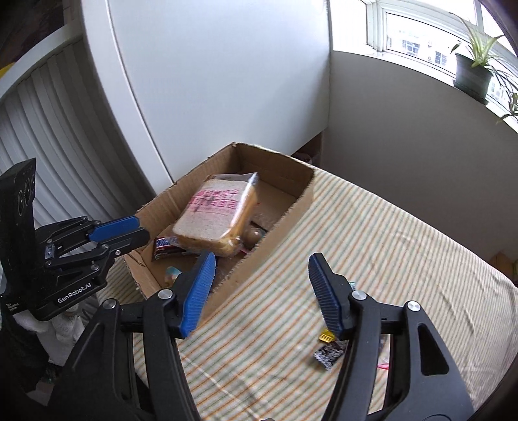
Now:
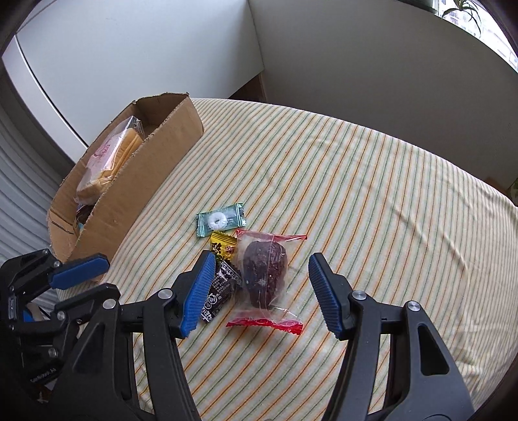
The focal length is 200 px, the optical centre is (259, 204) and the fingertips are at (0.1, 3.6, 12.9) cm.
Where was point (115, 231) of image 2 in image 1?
[231, 290]
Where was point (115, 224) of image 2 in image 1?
[235, 285]
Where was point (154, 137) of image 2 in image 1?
[292, 212]
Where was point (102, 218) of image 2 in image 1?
[230, 281]
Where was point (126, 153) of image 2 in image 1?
[247, 211]
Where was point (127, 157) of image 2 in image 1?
[248, 216]
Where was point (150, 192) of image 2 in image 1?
[265, 256]
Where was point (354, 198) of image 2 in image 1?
[421, 284]
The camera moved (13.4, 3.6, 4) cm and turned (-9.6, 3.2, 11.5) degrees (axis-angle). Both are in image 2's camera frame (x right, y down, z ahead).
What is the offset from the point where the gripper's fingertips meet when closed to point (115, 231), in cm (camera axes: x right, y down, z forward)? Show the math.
Match in image 1: (231, 290)
Lens distortion: too large to triangulate
Estimated depth: about 18.0 cm
Right of the camera: about -16.2 cm
Down from the camera: about 3.1 cm
From the fingertips = (right, down, depth) - fingertips = (-16.2, 3.1, 18.0) - (0.1, 3.6, 12.9) = (-16.3, -0.5, 5.1) cm
Would closing now pinch that exact spot? no
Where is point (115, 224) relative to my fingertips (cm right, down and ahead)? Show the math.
Match in image 1: (235, 285)
Lens distortion: too large to triangulate
Estimated depth: about 17.8 cm
Right of the camera: about -16.0 cm
Down from the camera: about 2.3 cm
From the fingertips = (right, down, depth) - fingertips = (-16.0, 2.3, 17.8) - (0.1, 3.6, 12.9) = (-16.1, -1.3, 4.9) cm
Would closing now pinch that exact spot? no
